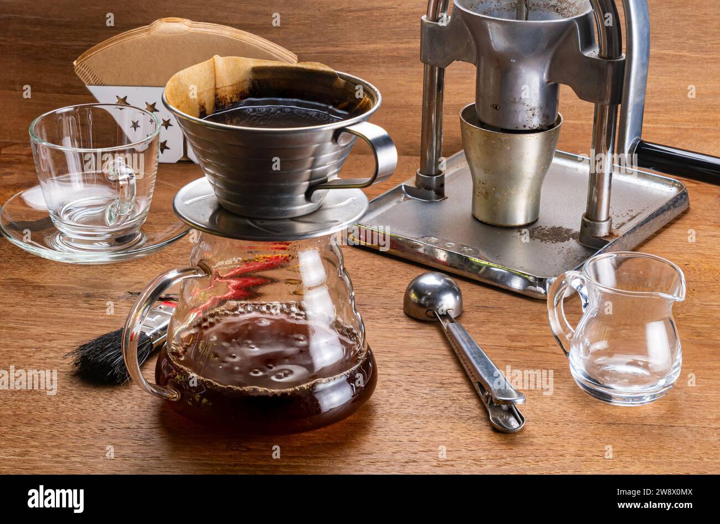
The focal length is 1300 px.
**Question:** How far away does the paper coffee filter in dripper at (260, 83) sit from the point where this was shot? (in inches) Number only.
**Answer:** 26.9

**Question:** Width of the glass carafe at (259, 336) please. (in inches) Number only.
**Answer:** 5.0

**Question:** How long is the metal pour-over dripper at (271, 149) in reality? (in inches) Number only.
**Answer:** 4.6

